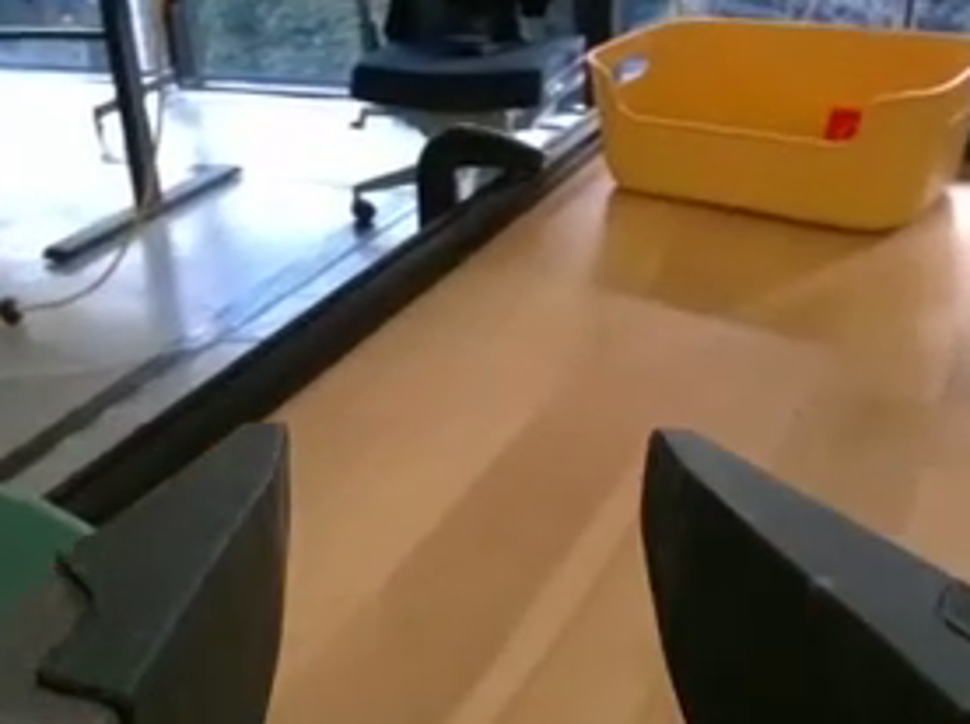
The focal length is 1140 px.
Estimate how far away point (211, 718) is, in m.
0.074
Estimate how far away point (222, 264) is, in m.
2.994
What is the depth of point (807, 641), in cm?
7.4
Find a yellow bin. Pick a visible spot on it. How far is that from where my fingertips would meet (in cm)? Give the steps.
Where the fingertips would meet: at (472, 479), depth ≈ 11.0 cm
Yellow bin: at (828, 82), depth ≈ 70.0 cm
Ahead = object depth − fingertip depth = 70.0 − 11.0 = 59.0 cm
Right of the fingertips ≈ 27.5 cm
Down from the fingertips ≈ -14.2 cm
Straight-line distance = √(ahead² + right² + down²) = √(59.0² + 27.5² + (-14.2)²) = 66.6 cm
